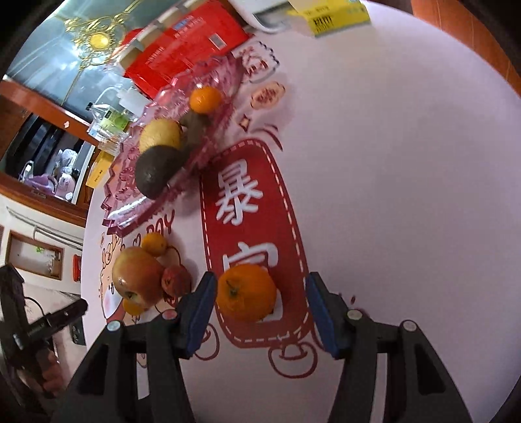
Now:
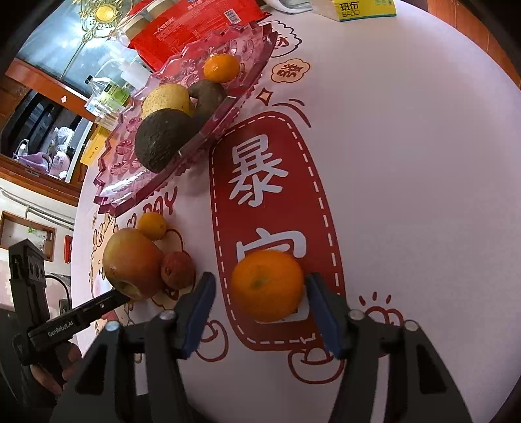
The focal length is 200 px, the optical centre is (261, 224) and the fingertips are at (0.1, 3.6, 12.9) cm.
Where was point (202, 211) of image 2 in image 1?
[194, 230]
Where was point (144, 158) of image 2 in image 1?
[143, 188]
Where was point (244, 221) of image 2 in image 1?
[228, 237]
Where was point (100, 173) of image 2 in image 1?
[106, 198]
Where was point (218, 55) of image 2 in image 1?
[202, 87]
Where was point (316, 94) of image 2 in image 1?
[289, 116]
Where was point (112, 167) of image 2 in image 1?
[117, 193]
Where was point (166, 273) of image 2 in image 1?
[165, 283]
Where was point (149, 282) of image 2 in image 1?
[152, 291]
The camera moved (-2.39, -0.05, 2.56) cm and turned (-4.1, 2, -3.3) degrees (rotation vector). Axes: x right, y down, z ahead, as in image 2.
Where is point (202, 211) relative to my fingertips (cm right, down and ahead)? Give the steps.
Match in image 1: (194, 230)
Lens distortion: small
With the camera's turn undone = (194, 230) rotated by (4.1, -2, 3.3) degrees = (186, 212)
Disparity in x = 186 - 202 = -16 px
Pixels from centre = 186 - 261 = -75 px
Depth = (focal length × move right - pixels from centre × move ahead) / disparity = (200 × (-2.39) - (-75) × 2.56) / (-16) = (-478 - (-192)) / (-16) = -286 / (-16) = 17.9 cm
Right of the camera ≈ -5.5 cm
Down from the camera ≈ -1.2 cm
From the fingertips = (right, down, depth) - fingertips = (-5.5, -1.2, 17.9) - (0.1, 3.6, 12.9) = (-5.6, -4.8, 5.0) cm
Is that point where the fingertips would close? no
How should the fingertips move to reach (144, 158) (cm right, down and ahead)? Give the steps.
Match in image 1: (143, 188)
Lens distortion: too large to triangulate
Depth ≈ 13.1 cm
Right of the camera ≈ -9.1 cm
Down from the camera ≈ -5.1 cm
From the fingertips = (right, down, depth) - fingertips = (-9.1, -5.1, 13.1) - (0.1, 3.6, 12.9) = (-9.2, -8.7, 0.2) cm
Is that point where the fingertips would close? no
